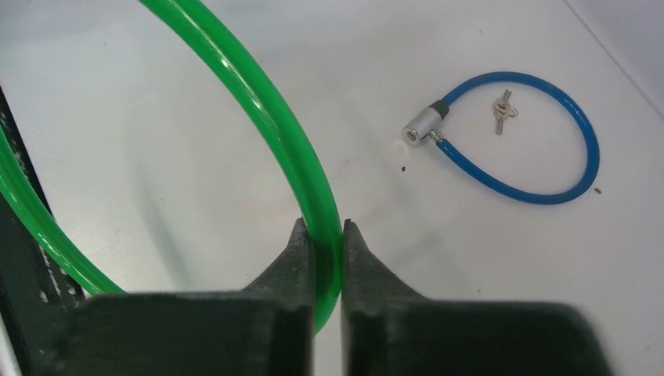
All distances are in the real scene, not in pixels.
**Question:** Determine the distance from the spot at (173,160) to the spot at (421,84). Reply in plain English.
**Answer:** Around 287 millimetres.

**Question:** What depth would a depth sensor at the camera report for the spot at (532,232)? Reply in plain English.
**Answer:** The spot at (532,232) sits about 368 millimetres away.

**Question:** Which lies at the greater depth: the spot at (173,160) or the spot at (500,222)? Reply in plain English.
**Answer:** I'd go with the spot at (500,222).

**Question:** For the spot at (390,139) and the spot at (419,24), which is farther from the camera? Reply in plain English.
**Answer:** Looks like the spot at (419,24).

**Question:** The spot at (63,225) is how far from the camera? Reply in plain English.
**Answer:** 282 millimetres.

**Question:** How much distance separates the camera from the spot at (421,84)? Reply in plain English.
**Answer:** Close to 403 millimetres.

